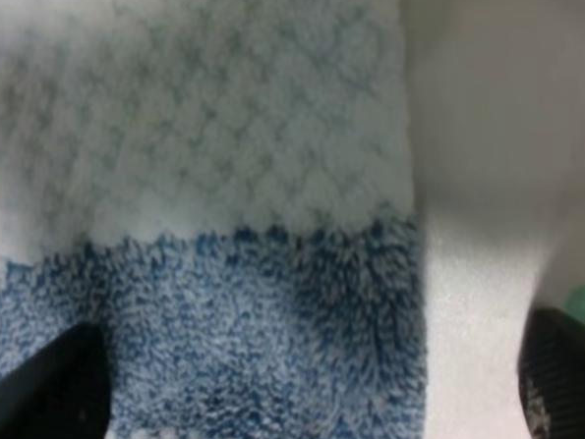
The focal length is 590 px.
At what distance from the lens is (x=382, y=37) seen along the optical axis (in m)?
0.094

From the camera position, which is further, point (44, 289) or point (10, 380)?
point (44, 289)

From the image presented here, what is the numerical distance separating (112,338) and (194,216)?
3.5 centimetres

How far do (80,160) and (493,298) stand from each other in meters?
0.082

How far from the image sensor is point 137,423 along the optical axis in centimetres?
13.2

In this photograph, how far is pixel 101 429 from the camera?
0.120m

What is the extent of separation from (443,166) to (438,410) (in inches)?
2.23

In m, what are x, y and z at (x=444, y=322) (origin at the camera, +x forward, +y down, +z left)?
(0.118, 0.020, -0.030)

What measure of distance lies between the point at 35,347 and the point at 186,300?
0.123 feet

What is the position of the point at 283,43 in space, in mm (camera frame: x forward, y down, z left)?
(96, -28, 1)

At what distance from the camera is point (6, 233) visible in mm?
121

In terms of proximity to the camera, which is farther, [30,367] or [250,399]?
[250,399]

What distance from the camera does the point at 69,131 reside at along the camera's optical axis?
0.357 ft

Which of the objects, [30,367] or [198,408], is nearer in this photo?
[30,367]

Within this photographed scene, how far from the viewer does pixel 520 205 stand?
10.4cm

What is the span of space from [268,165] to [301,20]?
26mm

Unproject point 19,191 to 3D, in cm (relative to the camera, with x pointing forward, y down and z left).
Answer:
(11.6, -0.6, 5.3)

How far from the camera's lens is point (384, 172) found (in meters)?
0.104

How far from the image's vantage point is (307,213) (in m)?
0.109

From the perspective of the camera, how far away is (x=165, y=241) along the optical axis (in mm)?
115

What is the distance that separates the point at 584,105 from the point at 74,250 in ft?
0.316
